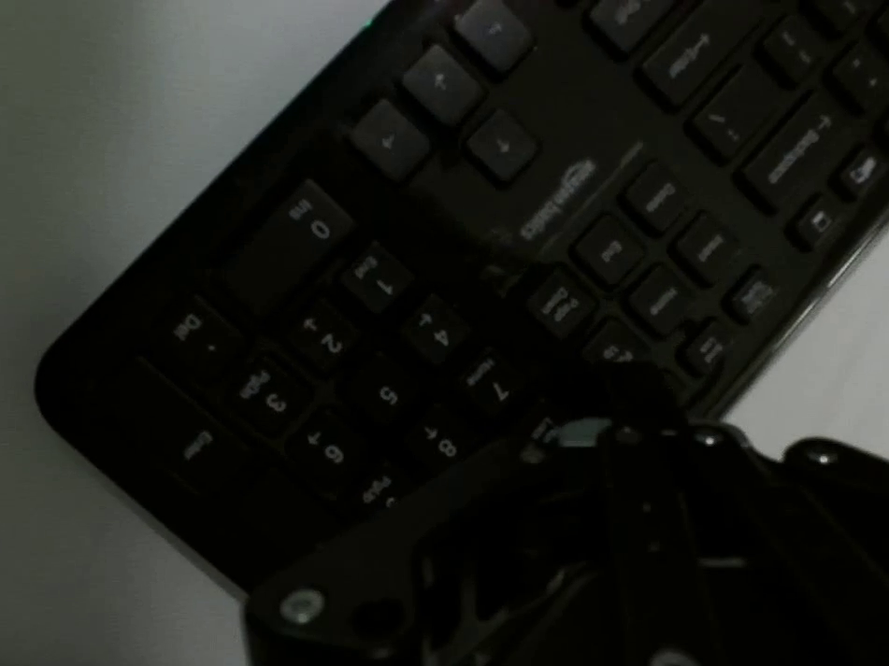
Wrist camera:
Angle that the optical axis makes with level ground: 81°
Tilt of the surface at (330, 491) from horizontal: 4°
